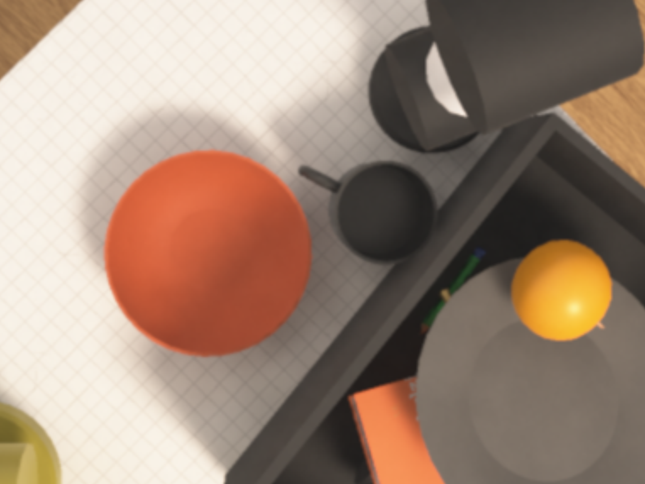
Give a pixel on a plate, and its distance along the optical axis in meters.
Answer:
(547, 413), 1.006 meters

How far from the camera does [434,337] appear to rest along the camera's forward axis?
38.62 inches

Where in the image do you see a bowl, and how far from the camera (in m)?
(207, 253), 1.105 m

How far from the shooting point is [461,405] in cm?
98.8

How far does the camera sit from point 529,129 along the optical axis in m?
0.990

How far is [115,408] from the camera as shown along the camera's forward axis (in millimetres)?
1113

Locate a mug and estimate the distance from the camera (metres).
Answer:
(380, 210), 1.110 metres

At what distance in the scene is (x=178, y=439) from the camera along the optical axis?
111.7 cm

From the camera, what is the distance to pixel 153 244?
1.098 m

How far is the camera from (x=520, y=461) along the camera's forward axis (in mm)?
994

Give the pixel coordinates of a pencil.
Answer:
[452, 286]

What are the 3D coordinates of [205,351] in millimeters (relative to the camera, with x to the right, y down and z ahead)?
(-97, 91, 1065)

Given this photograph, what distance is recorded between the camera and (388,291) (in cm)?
103.7
